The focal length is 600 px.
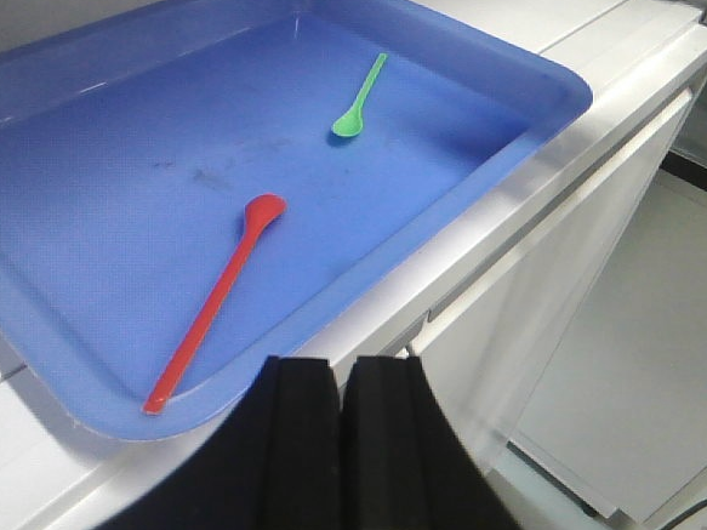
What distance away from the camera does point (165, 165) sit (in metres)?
0.322

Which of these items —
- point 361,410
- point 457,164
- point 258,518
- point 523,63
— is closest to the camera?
point 258,518

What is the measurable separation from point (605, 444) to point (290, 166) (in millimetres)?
927

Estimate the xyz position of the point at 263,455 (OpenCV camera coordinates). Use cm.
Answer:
(-1.3, 2.7, 8.5)

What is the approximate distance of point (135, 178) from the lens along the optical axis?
314mm

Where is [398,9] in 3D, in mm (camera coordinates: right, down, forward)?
(31, -177, 410)

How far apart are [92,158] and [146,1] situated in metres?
0.195

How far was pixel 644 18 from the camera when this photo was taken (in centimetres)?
50.7

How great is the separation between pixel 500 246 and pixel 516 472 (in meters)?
0.978

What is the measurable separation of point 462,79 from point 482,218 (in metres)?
0.122

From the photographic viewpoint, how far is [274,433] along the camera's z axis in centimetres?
9.1

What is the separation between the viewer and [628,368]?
0.917 m

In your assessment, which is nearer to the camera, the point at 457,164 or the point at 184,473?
the point at 184,473

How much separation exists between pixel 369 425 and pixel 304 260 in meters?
0.192

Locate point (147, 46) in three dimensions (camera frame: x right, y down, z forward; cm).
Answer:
(-13.5, -14.4, 39.0)

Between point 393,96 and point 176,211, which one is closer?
point 176,211

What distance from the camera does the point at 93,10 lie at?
43.9 centimetres

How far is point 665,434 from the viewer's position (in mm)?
950

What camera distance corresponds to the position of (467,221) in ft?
1.048

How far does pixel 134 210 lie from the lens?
0.298 m

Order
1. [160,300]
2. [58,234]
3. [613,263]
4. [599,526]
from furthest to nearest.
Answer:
1. [599,526]
2. [613,263]
3. [58,234]
4. [160,300]

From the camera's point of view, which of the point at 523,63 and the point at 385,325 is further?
the point at 523,63

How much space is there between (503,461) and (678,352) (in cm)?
48.5
